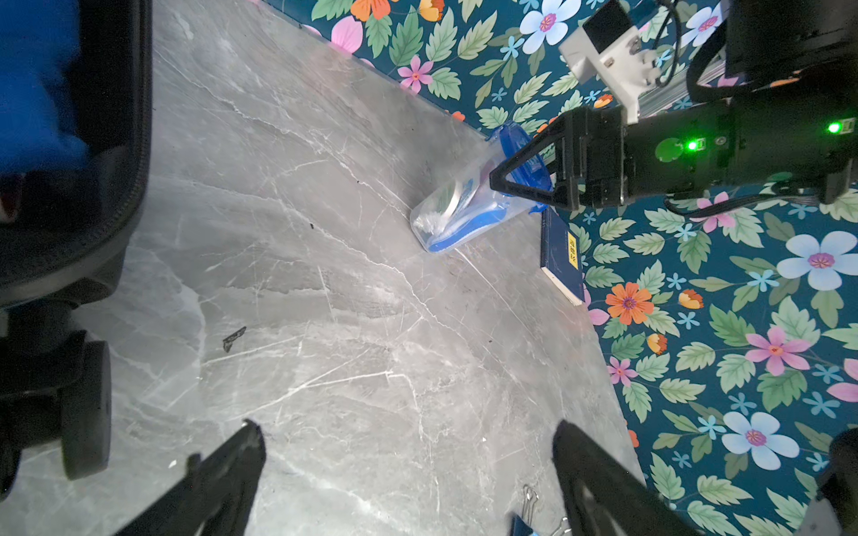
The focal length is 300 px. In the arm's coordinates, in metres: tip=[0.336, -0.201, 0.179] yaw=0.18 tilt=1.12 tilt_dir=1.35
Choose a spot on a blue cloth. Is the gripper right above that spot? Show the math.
Blue cloth: pixel (55, 51)
Spot straight below the gripper: (255, 449)
Gap right in the picture ≈ -0.149 m
Gap up in the picture ≈ 0.154 m
Picture right, in the arm's axes = (cos(yaw), sin(yaw)) = (cos(0.18), sin(0.18)) = (0.984, 0.179)
Picture up, in the arm's axes = (-sin(yaw), cos(yaw)) = (-0.179, 0.984)
Move = gap right · picture right + gap up · picture up = -0.149 · (0.984, 0.179) + 0.154 · (-0.179, 0.984) = (-0.174, 0.125) m
New position = tip + move = (0.336, -0.201) + (-0.174, 0.125) = (0.162, -0.076) m
Length of the move = √((-0.174)² + 0.125²) = 0.214 m
Lined up (within 0.02 m)? 0.214 ≥ 0.02, so no
